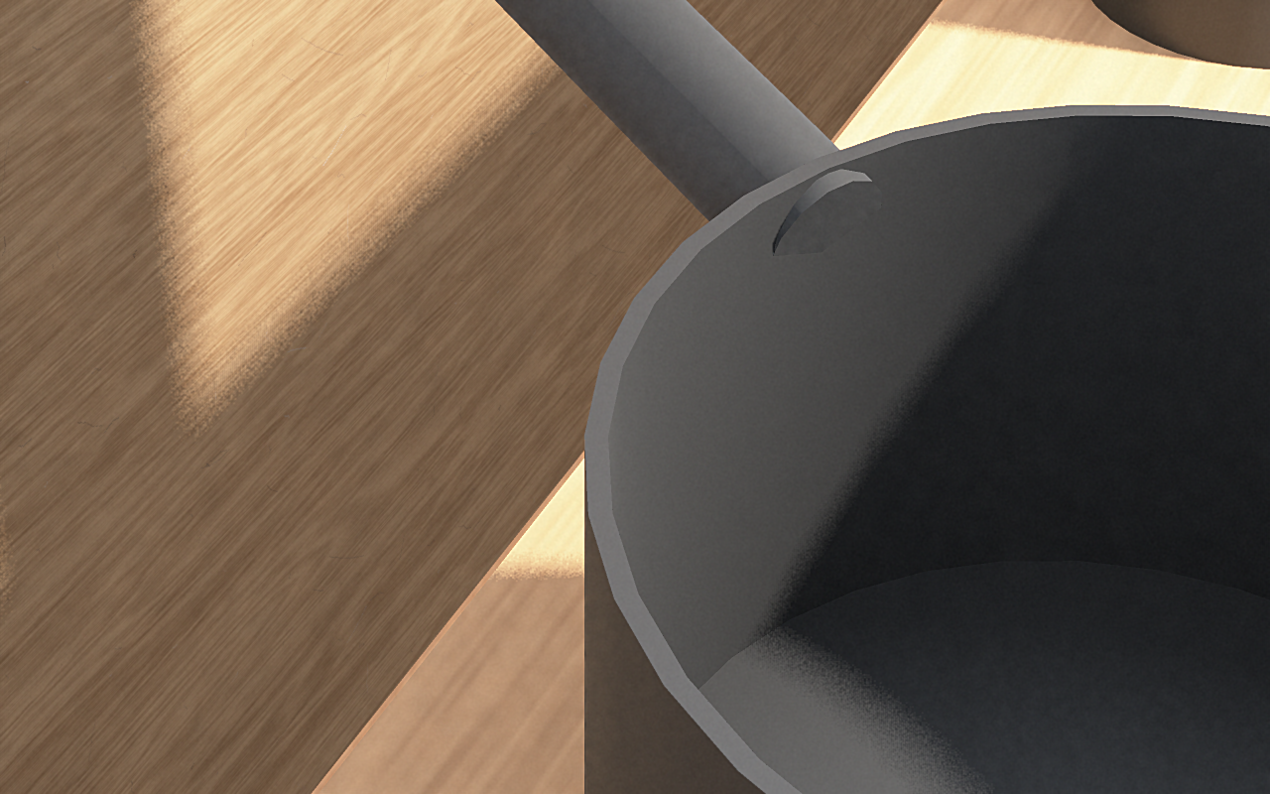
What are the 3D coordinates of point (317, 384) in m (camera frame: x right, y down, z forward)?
(-0.122, -0.005, 0.937)

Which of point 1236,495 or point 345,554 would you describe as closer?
point 1236,495

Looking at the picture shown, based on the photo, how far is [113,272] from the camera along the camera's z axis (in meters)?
0.779

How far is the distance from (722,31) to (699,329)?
2.945 ft

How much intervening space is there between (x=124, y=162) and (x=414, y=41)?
184mm

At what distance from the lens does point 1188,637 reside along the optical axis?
41.4 cm

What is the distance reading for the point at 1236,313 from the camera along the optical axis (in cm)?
39.2

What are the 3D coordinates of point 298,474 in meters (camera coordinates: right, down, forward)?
(-0.131, 0.030, 0.947)

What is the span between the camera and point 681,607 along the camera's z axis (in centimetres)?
38.2

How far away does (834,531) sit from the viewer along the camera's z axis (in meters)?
0.407

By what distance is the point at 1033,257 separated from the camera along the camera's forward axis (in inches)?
15.20

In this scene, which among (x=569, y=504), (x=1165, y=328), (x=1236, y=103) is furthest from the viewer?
(x=1236, y=103)

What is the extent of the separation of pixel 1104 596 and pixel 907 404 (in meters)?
0.055

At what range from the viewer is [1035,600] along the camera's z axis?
42.0 cm

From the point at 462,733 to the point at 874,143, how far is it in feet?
0.384

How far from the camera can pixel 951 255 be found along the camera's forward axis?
38.1cm

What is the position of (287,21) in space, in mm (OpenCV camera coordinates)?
(-118, -127, 828)

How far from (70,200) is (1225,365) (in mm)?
441

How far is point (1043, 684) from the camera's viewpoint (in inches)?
15.93

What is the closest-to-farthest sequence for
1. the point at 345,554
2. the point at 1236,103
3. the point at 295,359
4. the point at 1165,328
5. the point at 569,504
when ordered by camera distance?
the point at 1165,328 < the point at 569,504 < the point at 1236,103 < the point at 295,359 < the point at 345,554

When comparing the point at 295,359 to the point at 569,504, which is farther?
the point at 295,359

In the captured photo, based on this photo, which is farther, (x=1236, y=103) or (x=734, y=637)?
(x=1236, y=103)

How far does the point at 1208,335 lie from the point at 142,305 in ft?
1.573
